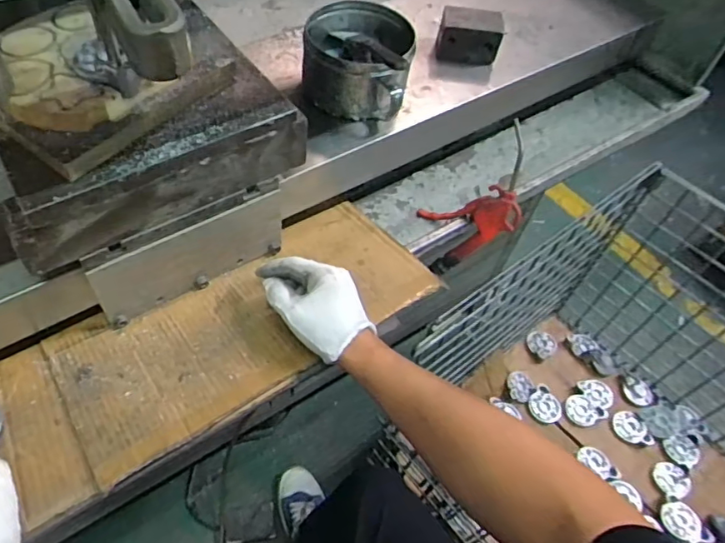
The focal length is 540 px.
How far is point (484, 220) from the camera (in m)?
0.730
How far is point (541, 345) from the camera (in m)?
1.362
